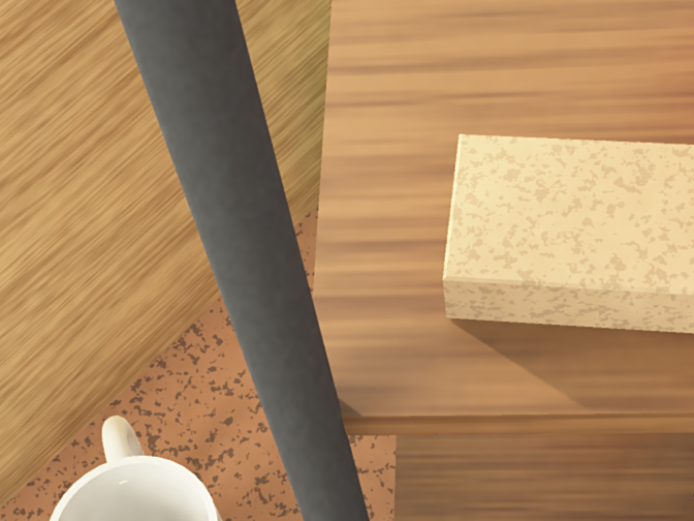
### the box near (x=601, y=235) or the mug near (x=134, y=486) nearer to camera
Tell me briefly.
The box.

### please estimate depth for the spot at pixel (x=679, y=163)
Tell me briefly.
Depth: 366 mm.

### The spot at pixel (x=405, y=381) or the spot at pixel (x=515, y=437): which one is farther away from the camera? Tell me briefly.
The spot at pixel (x=515, y=437).

